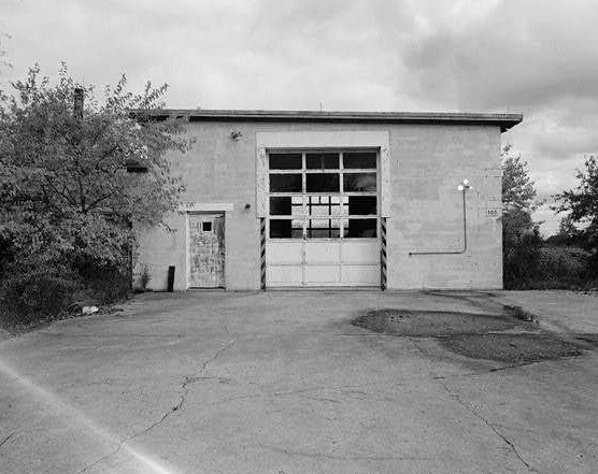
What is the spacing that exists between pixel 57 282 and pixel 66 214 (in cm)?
168

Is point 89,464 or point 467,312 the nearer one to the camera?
point 89,464

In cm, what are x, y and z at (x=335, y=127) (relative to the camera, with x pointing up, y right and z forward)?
(256, 85, 1059)

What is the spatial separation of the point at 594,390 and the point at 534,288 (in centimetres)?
744

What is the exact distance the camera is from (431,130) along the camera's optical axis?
10526mm

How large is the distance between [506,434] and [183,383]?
7.35 ft

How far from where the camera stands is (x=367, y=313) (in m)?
6.81

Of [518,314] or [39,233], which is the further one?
[518,314]

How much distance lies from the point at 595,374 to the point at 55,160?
580 cm

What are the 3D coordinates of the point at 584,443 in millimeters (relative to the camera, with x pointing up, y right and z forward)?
(-1083, 1499, 2362)

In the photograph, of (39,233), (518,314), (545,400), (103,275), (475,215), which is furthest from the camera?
(475,215)

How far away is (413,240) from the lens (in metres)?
10.5

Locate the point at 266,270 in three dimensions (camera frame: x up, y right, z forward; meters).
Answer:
(-0.78, -0.77, 10.75)

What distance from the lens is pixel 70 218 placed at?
18.9 feet

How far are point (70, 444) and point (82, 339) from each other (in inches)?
118

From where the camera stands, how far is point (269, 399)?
3.08 m

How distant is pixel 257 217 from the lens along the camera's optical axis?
1054cm

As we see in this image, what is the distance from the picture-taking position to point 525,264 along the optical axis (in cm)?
1024

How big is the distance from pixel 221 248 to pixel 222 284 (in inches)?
32.5

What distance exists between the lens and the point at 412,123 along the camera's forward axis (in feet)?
34.5

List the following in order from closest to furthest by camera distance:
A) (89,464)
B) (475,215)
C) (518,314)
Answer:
1. (89,464)
2. (518,314)
3. (475,215)

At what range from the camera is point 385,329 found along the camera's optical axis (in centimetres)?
554

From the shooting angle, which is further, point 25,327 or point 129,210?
point 129,210
